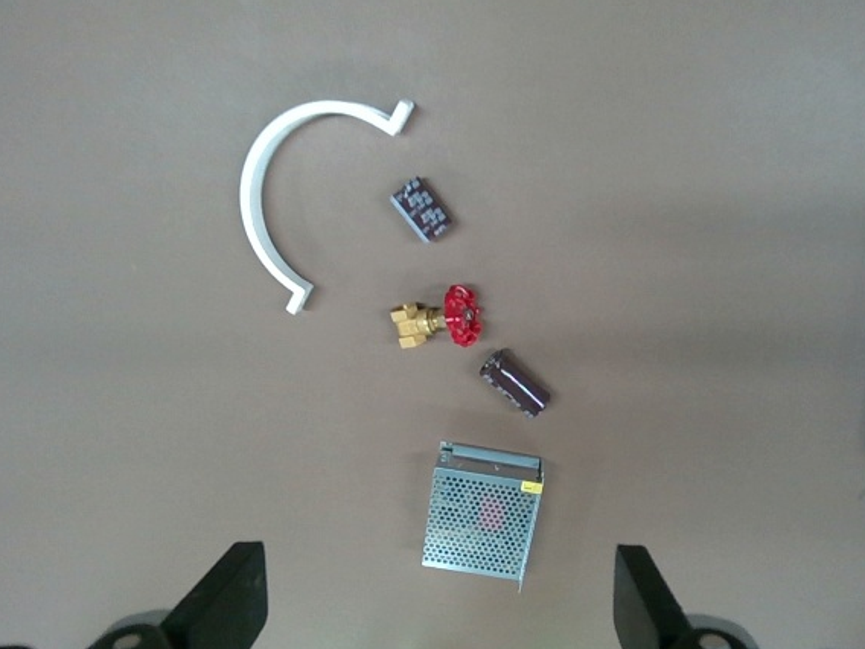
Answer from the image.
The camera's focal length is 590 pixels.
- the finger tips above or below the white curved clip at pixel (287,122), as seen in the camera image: below
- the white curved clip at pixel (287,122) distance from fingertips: 16.2 in
